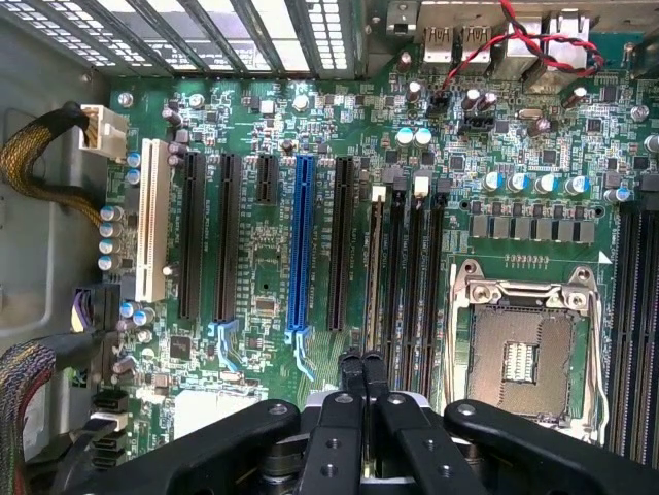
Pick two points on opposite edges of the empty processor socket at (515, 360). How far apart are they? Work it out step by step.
Actual size ≈ 4.6 cm
Edge pixels: (473, 358), (564, 364)
Apparent size = √((564 − 473)² + (364 − 358)²) = 91 px
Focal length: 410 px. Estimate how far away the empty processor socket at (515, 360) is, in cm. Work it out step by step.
Distance from the camera = focal length × actual size / apparent size = 410 × 4.6 / 91 = 20.7 cm
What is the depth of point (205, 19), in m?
0.16
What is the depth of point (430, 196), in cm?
20.9
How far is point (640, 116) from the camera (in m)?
0.20
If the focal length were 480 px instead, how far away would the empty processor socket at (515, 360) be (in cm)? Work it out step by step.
Distance from the camera = focal length × actual size / apparent size = 480 × 4.6 / 91 = 24.3 cm
